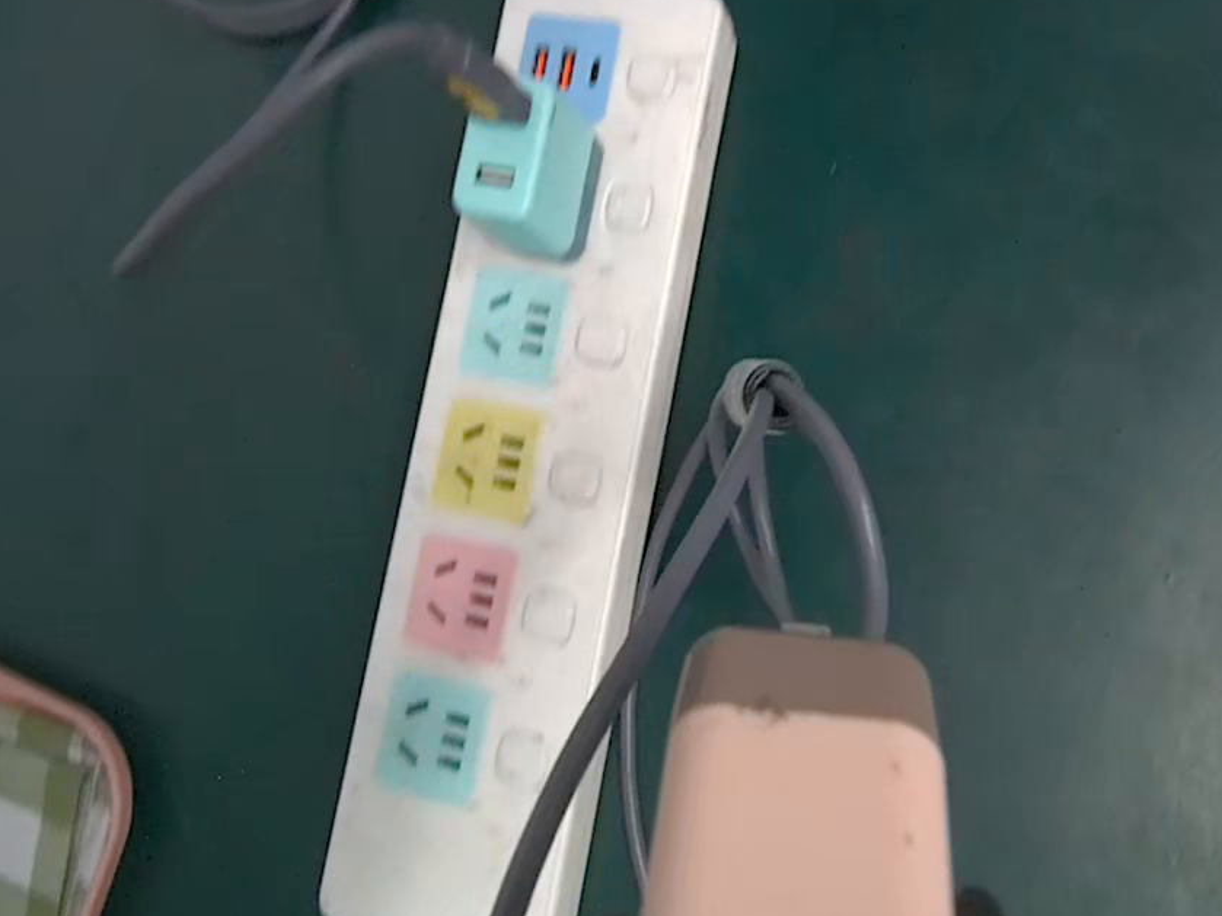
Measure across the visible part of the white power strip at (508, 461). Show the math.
Real span ≈ 8.2 cm
Edge pixels: (414, 442), (652, 491)
Span in the image = √((652 − 414)² + (491 − 442)²) = 243 px
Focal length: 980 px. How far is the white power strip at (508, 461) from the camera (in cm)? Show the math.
Distance from the camera = focal length × real span ÷ span in the image = 980 × 8.2 ÷ 243 = 33.1 cm
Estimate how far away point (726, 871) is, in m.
0.081
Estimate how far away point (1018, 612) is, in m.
0.304
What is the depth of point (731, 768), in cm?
8.8
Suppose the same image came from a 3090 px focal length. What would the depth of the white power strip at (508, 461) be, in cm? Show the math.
Distance from the camera = focal length × real span ÷ span in the image = 3090 × 8.2 ÷ 243 = 104.3 cm
